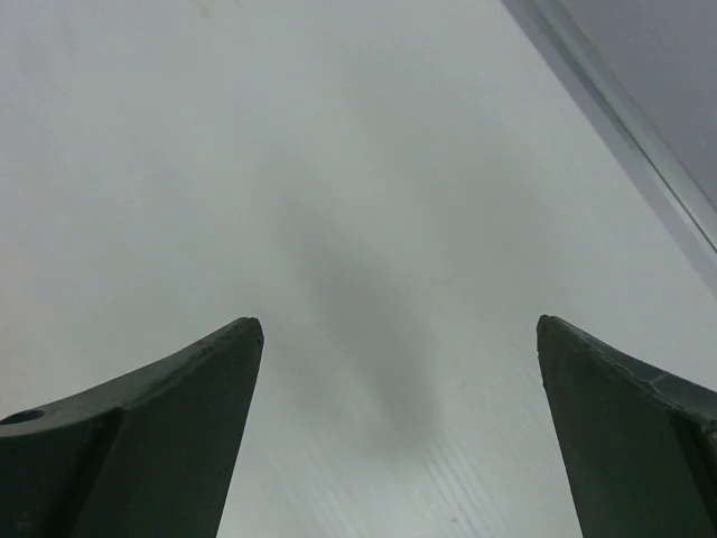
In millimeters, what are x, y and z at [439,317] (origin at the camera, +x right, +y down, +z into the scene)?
(44, 26, 256)

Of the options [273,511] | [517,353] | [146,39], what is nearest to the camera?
[273,511]

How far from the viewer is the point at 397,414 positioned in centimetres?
24.3

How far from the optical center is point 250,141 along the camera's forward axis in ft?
0.888

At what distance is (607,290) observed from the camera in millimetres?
269

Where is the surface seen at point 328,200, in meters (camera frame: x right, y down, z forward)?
(-0.015, -0.038, 0.267)

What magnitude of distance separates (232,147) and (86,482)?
0.727ft

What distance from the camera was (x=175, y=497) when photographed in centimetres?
9.7

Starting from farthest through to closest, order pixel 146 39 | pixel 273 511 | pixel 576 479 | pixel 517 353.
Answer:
pixel 146 39 > pixel 517 353 > pixel 273 511 > pixel 576 479

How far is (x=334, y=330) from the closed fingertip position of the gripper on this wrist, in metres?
0.105

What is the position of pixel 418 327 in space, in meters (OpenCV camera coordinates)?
(0.032, 0.031, 0.254)

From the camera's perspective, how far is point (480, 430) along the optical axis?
244 millimetres

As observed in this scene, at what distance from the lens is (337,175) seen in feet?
0.886

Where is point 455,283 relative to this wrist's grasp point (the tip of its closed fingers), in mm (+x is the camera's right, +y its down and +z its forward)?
(42, -10, 112)

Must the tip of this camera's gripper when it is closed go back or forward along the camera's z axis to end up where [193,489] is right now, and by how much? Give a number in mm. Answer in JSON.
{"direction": "back", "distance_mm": 44}

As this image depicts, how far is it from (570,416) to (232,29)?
273 mm

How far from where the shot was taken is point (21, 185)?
256 millimetres

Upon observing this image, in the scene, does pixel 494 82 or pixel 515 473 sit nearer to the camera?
pixel 515 473

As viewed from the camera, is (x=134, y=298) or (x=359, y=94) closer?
(x=134, y=298)

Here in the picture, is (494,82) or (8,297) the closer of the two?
(8,297)

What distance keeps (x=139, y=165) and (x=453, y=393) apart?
0.663 ft

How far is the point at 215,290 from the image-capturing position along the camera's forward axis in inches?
9.88

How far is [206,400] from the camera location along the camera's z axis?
11.1 cm

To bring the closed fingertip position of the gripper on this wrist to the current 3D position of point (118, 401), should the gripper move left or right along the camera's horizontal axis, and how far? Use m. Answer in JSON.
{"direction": "left", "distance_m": 0.052}

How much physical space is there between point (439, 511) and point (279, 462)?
82mm

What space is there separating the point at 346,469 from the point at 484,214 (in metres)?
0.154
